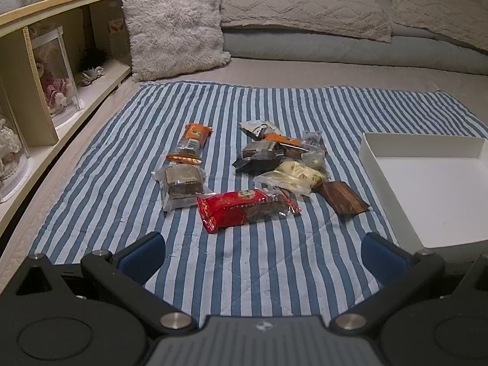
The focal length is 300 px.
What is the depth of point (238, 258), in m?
0.346
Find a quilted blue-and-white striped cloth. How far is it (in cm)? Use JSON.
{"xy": [105, 162], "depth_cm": 47.3}
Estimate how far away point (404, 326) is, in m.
0.054
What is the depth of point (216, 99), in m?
0.741
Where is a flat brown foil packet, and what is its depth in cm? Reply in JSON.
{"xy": [344, 198], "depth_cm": 43.7}
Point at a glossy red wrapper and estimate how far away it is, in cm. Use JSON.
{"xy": [246, 206], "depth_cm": 40.1}
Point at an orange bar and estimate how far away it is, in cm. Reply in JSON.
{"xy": [191, 142], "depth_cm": 52.7}
